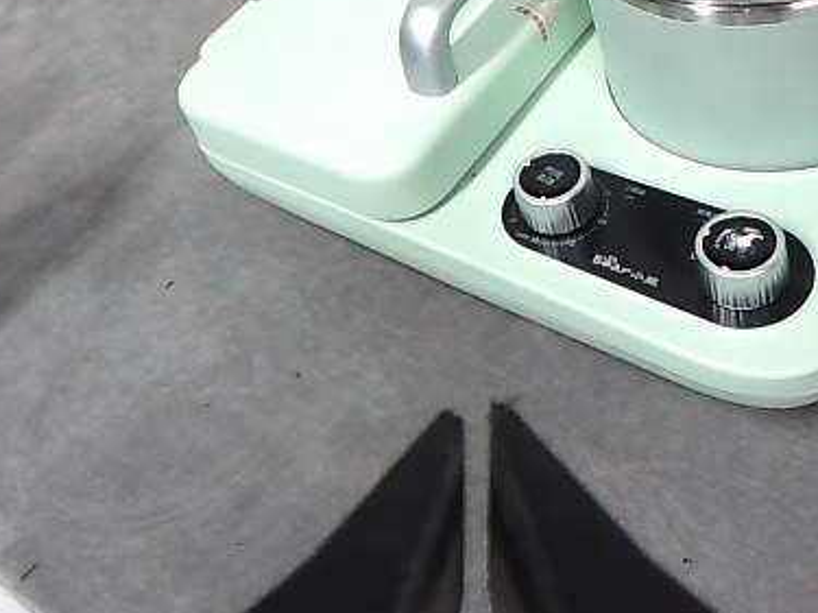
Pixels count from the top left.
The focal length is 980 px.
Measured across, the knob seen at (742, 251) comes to 3.2cm.
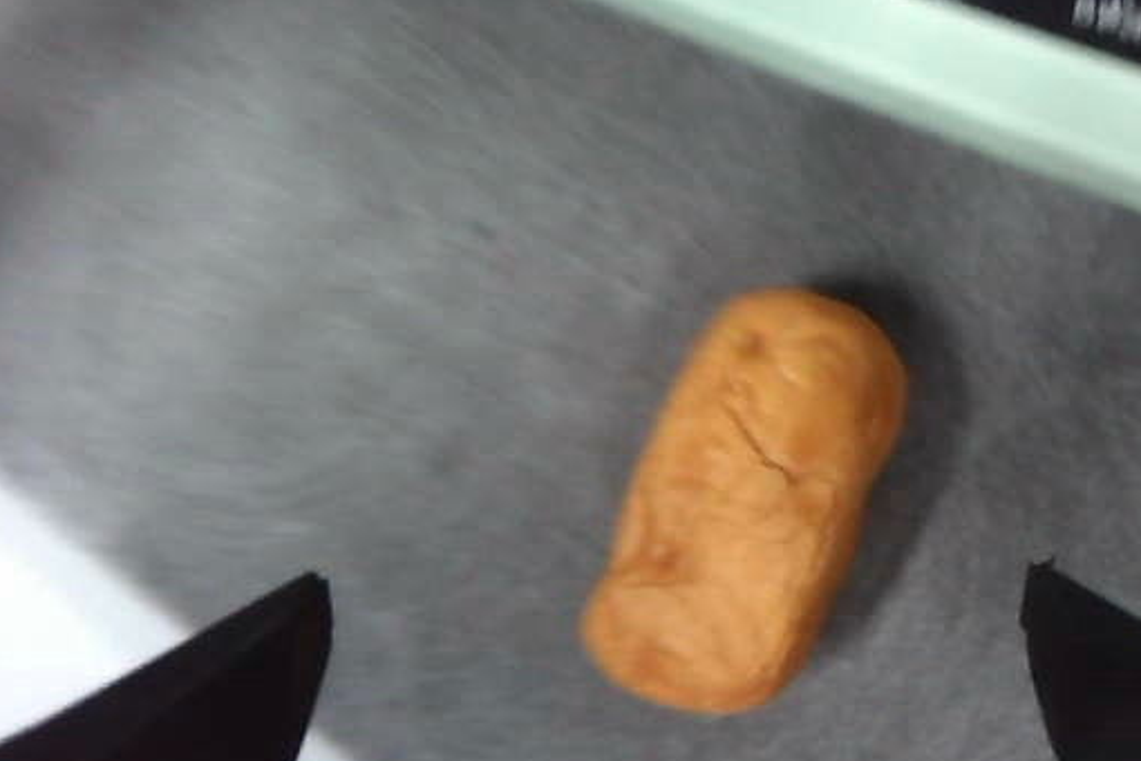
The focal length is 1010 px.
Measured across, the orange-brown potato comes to 4.6cm.
